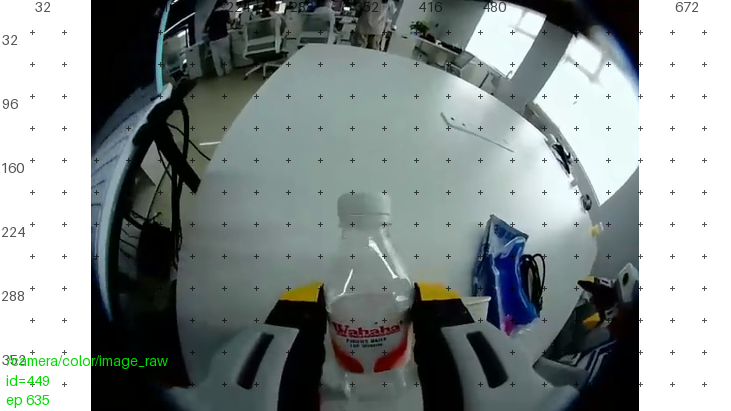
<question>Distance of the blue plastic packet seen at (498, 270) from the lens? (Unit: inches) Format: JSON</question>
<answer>{"answer_in": 7.1}</answer>
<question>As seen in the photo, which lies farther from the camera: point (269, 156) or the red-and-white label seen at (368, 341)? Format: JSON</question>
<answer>{"answer": "point (269, 156)"}</answer>
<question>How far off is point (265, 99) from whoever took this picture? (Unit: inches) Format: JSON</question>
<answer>{"answer_in": 11.5}</answer>
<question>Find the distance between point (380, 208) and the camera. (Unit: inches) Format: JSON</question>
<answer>{"answer_in": 3.5}</answer>
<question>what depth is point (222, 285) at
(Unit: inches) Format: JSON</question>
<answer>{"answer_in": 5.4}</answer>
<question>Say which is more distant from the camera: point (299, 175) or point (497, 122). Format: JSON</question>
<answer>{"answer": "point (497, 122)"}</answer>
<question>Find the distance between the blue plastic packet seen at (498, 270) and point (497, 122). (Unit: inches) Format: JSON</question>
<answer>{"answer_in": 24.2}</answer>
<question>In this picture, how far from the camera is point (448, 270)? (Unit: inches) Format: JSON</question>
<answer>{"answer_in": 7.8}</answer>
